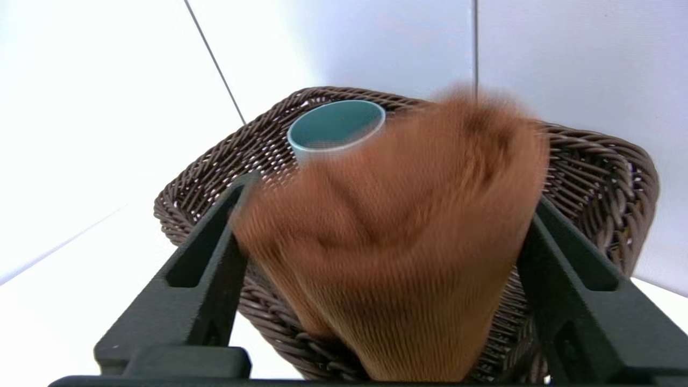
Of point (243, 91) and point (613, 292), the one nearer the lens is point (613, 292).
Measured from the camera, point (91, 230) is 46.5 cm away.
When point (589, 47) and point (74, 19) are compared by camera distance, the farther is point (74, 19).
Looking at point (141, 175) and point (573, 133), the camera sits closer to point (573, 133).
